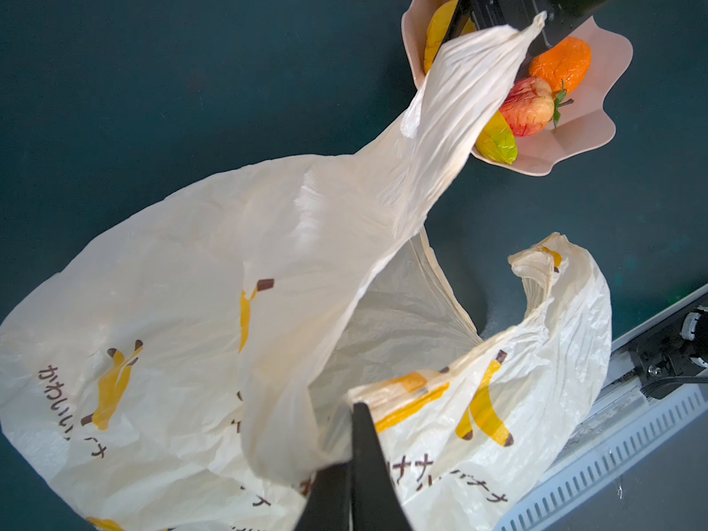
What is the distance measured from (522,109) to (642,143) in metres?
0.220

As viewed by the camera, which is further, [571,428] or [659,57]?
[659,57]

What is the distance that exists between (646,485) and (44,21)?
0.791 meters

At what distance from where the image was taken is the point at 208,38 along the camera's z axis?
0.967ft

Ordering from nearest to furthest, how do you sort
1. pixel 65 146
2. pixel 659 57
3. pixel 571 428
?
pixel 571 428 → pixel 65 146 → pixel 659 57

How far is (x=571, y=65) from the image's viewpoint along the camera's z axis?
1.013ft

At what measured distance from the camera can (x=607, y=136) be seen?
0.304m

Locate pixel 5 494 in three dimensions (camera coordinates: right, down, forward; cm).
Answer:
(-29.2, 17.9, 24.8)

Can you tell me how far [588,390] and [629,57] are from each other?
1.117ft

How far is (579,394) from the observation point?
17.0 centimetres

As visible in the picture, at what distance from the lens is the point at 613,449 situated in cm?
35.4

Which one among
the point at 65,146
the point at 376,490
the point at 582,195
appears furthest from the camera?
the point at 582,195

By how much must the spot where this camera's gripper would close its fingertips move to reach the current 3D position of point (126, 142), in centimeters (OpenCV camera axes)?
(-21.6, -15.8, 18.1)

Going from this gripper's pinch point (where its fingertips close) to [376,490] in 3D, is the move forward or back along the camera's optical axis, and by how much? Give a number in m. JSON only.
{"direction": "back", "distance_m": 0.032}

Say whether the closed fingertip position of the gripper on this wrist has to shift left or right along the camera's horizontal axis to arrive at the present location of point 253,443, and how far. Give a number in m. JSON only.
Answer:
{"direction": "left", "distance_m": 0.032}

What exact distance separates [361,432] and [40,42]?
0.421 metres

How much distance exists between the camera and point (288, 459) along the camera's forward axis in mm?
87

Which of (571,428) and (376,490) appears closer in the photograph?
(376,490)

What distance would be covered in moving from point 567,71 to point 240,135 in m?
0.345

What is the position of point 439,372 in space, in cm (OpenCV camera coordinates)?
(3.2, 3.7, 11.2)

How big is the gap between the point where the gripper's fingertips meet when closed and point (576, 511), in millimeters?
410

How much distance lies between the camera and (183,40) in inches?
11.44

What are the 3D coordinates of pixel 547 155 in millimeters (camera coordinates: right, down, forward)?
(193, -103, 297)

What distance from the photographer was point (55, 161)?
0.873 ft

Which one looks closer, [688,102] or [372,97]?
[372,97]

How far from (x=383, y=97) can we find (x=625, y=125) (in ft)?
1.063

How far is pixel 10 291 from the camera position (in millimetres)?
255
